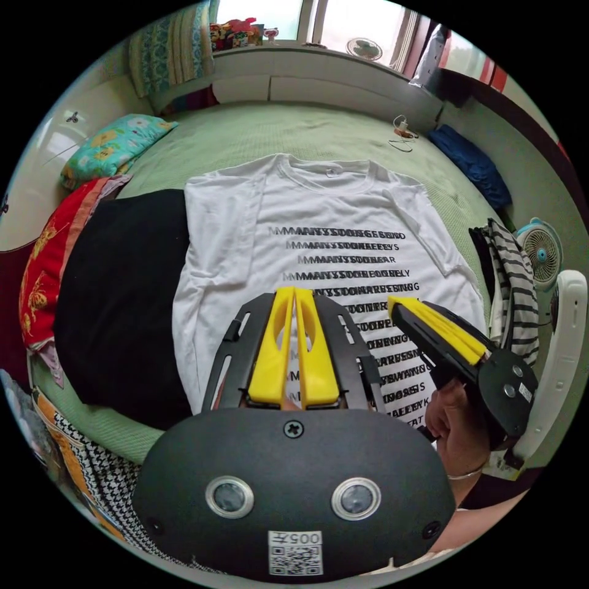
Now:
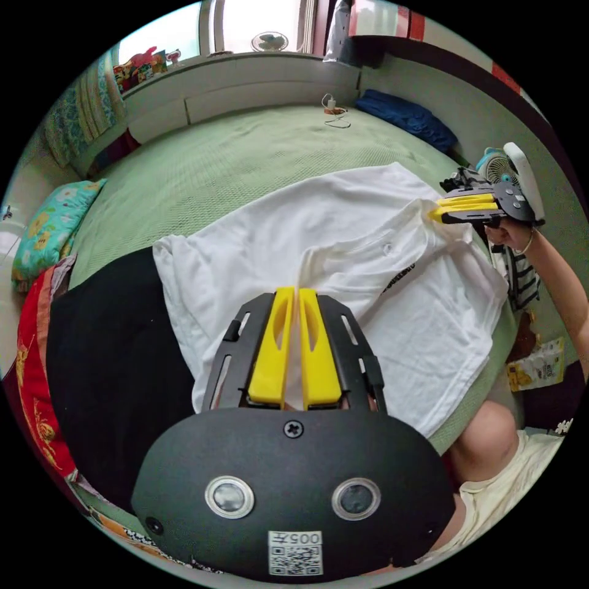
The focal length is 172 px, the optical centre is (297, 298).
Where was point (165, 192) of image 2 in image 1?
[224, 155]
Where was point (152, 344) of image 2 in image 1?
[169, 254]
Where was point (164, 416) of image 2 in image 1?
[152, 304]
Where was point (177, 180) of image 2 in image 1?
[237, 147]
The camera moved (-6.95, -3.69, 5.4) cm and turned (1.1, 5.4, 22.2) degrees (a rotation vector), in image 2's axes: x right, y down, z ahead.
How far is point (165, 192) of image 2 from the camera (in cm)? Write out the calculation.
Same point in image 1: (224, 155)
Lens distortion: too large to triangulate
Depth ≈ 33.5 cm
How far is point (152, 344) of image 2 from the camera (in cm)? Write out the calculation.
Same point in image 1: (169, 254)
Lens distortion: too large to triangulate
Depth ≈ 17.2 cm
